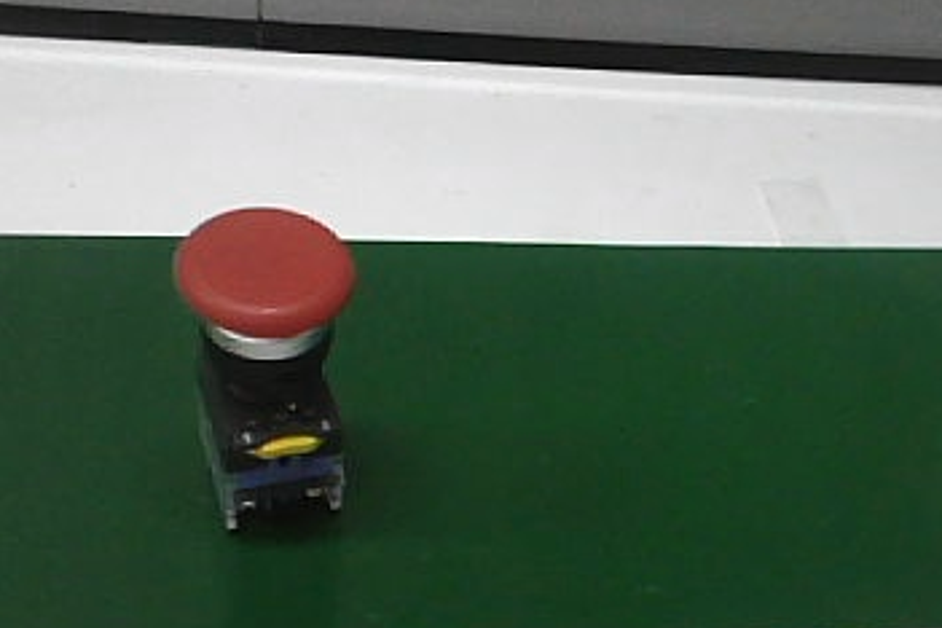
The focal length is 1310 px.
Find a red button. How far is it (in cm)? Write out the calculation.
Location: (267, 275)
Edge pixels: (175, 272), (355, 272)
Apparent size = 355 − 175 = 180 px
Physical size ≈ 3.7 cm
Depth = focal length × physical size / apparent size = 1310 × 3.7 / 180 = 26.9 cm
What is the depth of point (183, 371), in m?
0.360
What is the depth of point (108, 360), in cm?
35.9
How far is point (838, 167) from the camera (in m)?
0.580
